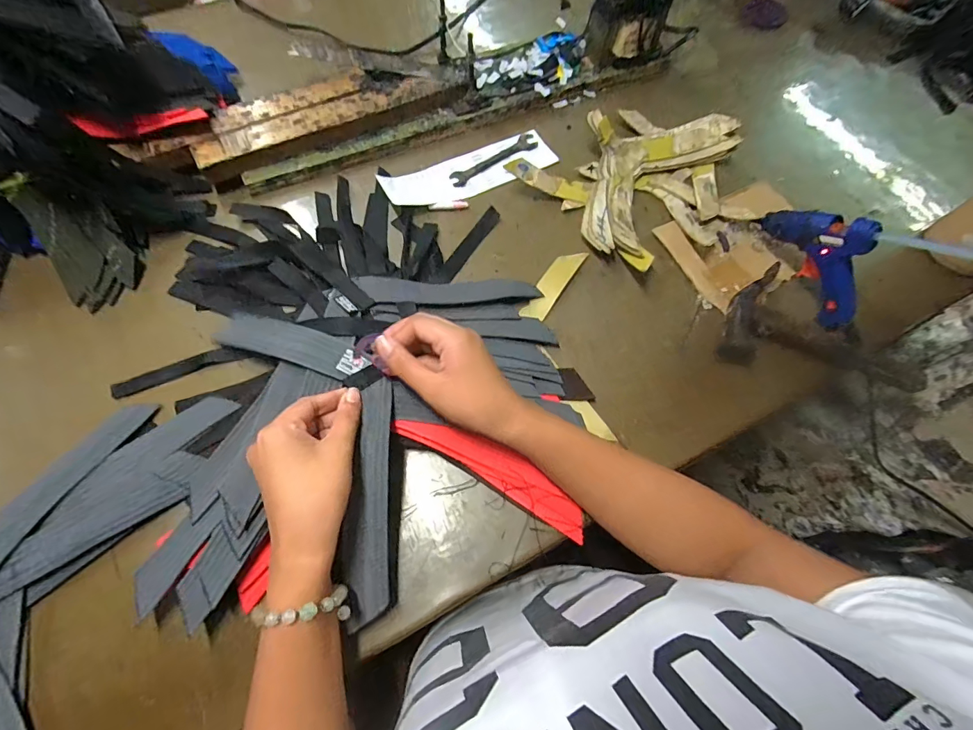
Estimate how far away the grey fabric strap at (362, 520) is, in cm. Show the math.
Edges: (365, 388), (365, 625)
Real size parallel to the image plane ≈ 18.3 cm
Size in the image = 625 - 388 = 237 px
Focal length ≈ 420 px
Distance from the camera = focal length × real size / size in the image = 420 × 18.3 / 237 = 32.4 cm
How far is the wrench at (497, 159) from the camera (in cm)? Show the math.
Edges: (453, 185), (536, 141)
Real size parallel to the image plane ≈ 11.3 cm
Size in the image = √((536 - 453)² + (185 - 141)²) = 94 px
Distance from the camera = focal length × real size / size in the image = 420 × 11.3 / 94 = 50.5 cm
